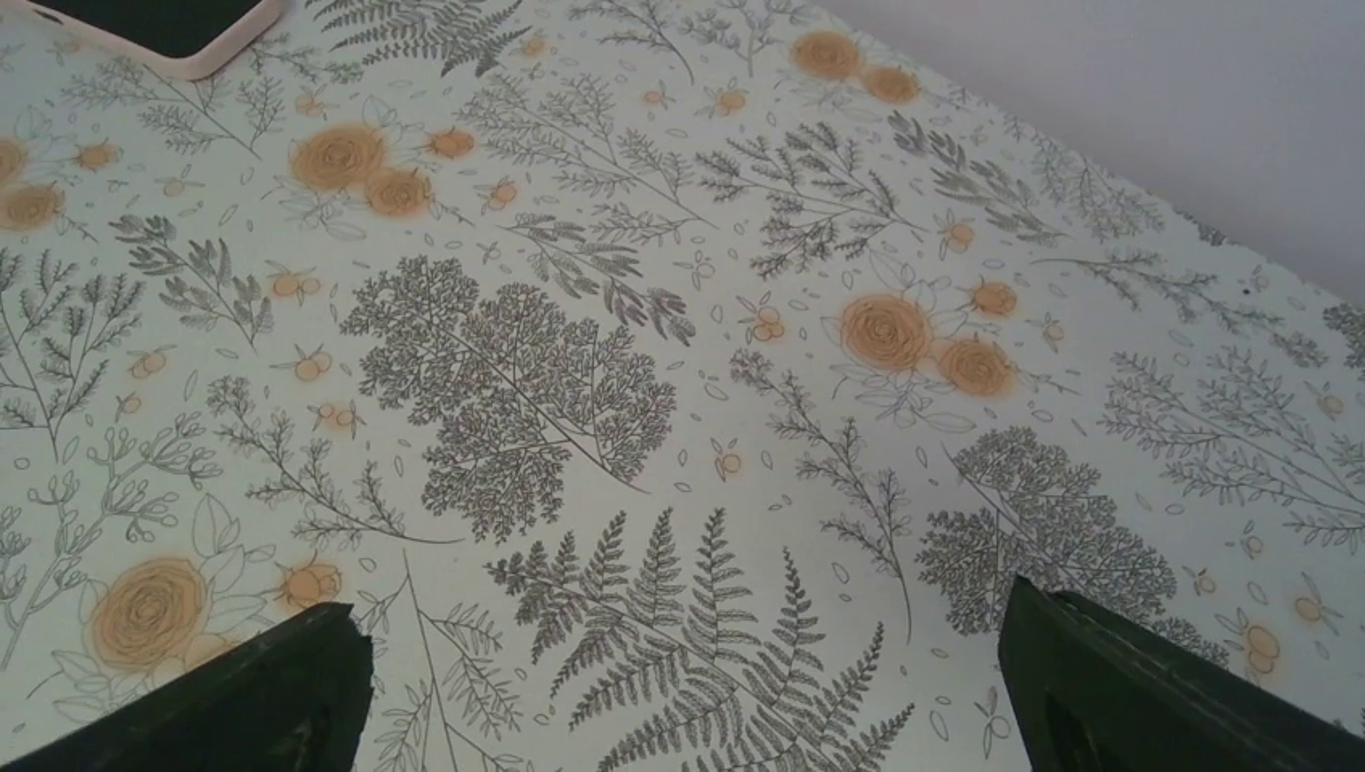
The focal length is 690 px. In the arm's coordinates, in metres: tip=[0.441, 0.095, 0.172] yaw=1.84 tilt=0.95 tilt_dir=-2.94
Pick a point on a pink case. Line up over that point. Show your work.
Pink case: at (192, 68)
Spot straight below the gripper: (668, 717)
Error right in the picture ≈ -0.257 m
Error up in the picture ≈ 0.308 m
Picture right, in the arm's axes = (cos(yaw), sin(yaw)) = (cos(1.84), sin(1.84)) = (-0.266, 0.964)
Picture up, in the arm's axes = (-sin(yaw), cos(yaw)) = (-0.964, -0.266)
Move = error right × picture right + error up × picture up = -0.257 × (-0.266, 0.964) + 0.308 × (-0.964, -0.266) = (-0.229, -0.330) m
New position = tip + move = (0.441, 0.095) + (-0.229, -0.330) = (0.212, -0.235) m
Distance to move = √((-0.229)² + (-0.330)²) = 0.402 m
Already lined up (within 0.02 m)? 0.402 ≥ 0.02, so no
